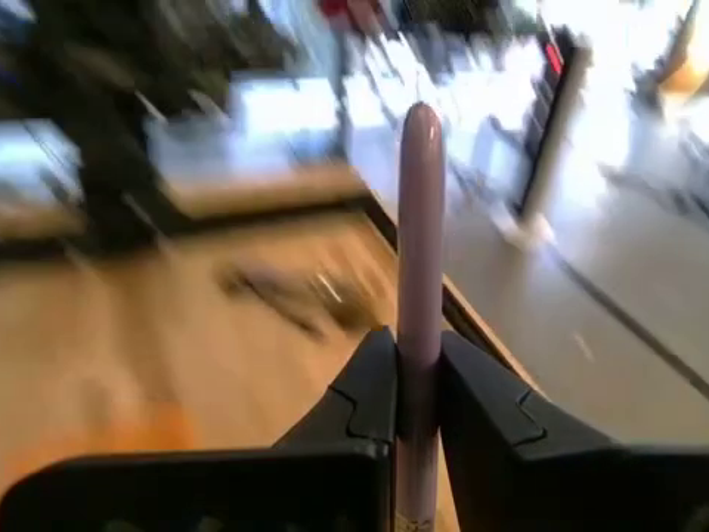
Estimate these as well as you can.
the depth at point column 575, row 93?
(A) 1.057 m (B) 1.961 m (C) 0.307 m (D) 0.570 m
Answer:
B
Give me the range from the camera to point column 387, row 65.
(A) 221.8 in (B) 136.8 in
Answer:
B
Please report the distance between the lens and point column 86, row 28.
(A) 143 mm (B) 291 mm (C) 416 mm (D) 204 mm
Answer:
B
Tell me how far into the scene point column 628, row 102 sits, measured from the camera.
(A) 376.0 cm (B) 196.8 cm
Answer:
A
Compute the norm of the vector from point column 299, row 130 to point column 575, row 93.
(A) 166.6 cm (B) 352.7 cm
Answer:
A
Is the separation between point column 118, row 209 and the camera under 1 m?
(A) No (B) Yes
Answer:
B
